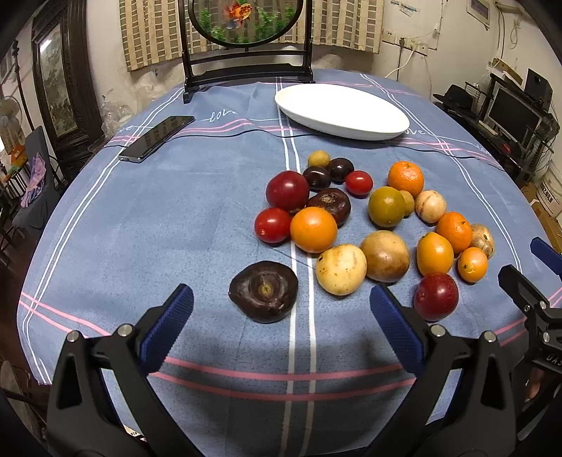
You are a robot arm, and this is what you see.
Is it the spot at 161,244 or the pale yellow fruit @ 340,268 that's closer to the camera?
The pale yellow fruit @ 340,268

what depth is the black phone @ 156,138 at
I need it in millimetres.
~318 mm

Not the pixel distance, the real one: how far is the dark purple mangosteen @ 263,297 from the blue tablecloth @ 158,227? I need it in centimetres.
~13.8 cm

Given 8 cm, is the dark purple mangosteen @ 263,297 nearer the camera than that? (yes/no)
No

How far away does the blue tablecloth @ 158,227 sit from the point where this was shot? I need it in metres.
~0.199 m

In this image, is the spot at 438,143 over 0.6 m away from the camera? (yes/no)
No

